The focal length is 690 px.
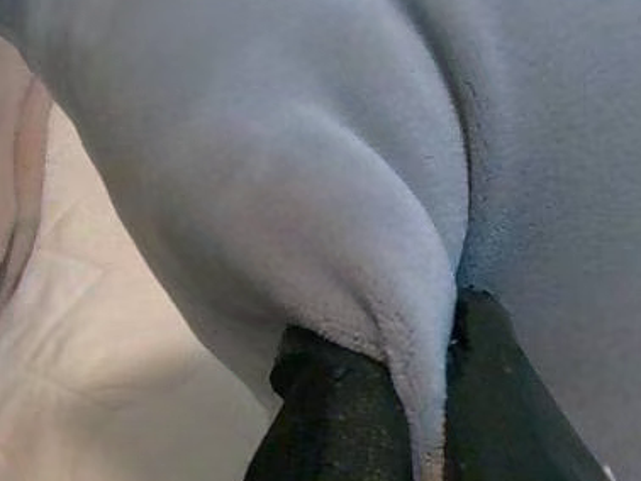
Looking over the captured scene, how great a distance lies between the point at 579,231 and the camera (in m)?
0.099

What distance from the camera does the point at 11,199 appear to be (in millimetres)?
550

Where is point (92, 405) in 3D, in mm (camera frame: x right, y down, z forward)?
(-128, 93, 386)

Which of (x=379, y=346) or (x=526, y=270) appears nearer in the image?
(x=379, y=346)

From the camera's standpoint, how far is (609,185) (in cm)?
9.9

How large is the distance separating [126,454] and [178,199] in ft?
0.952

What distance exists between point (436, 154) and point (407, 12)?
0.024 metres

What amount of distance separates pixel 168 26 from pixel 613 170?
0.078 metres

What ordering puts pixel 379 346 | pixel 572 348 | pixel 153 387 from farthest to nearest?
1. pixel 153 387
2. pixel 572 348
3. pixel 379 346

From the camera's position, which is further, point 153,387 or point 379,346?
point 153,387

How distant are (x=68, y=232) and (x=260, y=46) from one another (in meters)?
0.453

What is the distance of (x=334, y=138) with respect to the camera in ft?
0.300

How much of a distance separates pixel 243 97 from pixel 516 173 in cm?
4.1

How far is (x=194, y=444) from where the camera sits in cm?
35.3

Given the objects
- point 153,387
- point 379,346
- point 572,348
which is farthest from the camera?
point 153,387

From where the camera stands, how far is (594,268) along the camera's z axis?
3.88 inches

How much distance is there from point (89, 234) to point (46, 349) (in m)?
0.113

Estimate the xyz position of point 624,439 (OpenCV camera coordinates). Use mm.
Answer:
(41, 27, 91)

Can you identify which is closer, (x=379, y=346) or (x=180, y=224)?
(x=379, y=346)

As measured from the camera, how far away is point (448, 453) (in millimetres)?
64

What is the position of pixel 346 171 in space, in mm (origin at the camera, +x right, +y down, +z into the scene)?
(3, -8, 86)

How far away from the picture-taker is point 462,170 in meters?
0.096

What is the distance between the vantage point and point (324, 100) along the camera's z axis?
9.7cm
